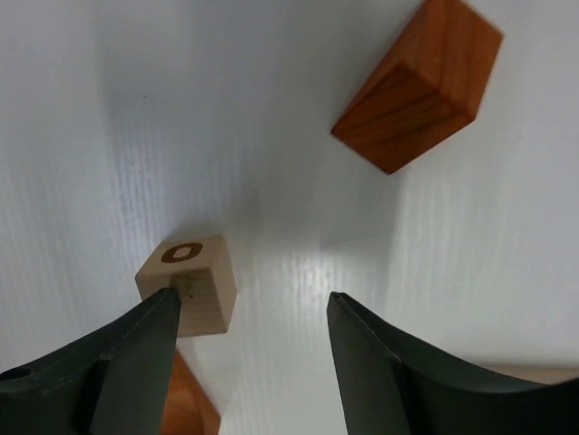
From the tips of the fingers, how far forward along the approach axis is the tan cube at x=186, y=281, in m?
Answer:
0.006
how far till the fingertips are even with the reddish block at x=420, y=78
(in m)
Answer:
0.031
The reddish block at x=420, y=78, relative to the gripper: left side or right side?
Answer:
right
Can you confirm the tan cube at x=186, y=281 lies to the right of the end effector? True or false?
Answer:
false
